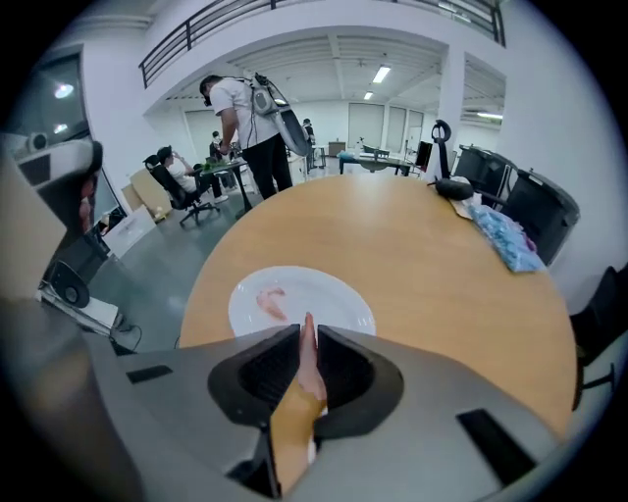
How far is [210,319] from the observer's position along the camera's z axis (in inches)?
6.58

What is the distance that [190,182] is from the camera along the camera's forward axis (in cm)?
150.5

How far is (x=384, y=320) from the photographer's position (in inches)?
6.16

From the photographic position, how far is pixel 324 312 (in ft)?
0.544

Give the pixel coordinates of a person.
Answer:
[249,118]

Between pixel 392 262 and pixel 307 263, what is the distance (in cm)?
13.5

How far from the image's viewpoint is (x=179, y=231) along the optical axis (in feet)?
6.012

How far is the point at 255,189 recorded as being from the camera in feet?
9.337

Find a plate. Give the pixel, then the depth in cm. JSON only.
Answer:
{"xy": [334, 300], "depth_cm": 17.3}

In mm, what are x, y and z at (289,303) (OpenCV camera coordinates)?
(-26, 62, 175)

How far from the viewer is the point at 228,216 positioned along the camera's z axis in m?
2.008

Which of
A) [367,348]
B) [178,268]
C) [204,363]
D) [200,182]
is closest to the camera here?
[204,363]

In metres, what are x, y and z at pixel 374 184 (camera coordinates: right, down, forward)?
(0.222, -0.241, 0.473)

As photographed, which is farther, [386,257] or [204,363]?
[386,257]

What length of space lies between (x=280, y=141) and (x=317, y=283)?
1320mm

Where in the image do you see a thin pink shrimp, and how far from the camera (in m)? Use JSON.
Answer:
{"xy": [306, 354], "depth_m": 0.101}

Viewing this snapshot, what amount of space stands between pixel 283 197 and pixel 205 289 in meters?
0.324

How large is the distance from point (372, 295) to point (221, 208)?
8.946 ft

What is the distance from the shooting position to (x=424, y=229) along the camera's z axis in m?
0.276

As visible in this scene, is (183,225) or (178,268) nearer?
(178,268)
